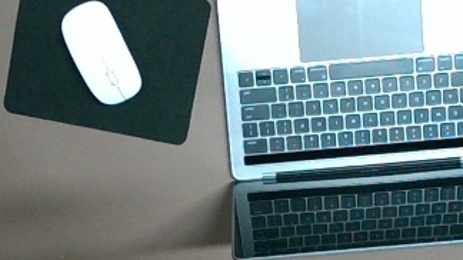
Real-world size, the silver-grey laptop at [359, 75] vs the white mouse: the larger one is the silver-grey laptop.
The silver-grey laptop, when compared with the white mouse in the photo, sits on the right.
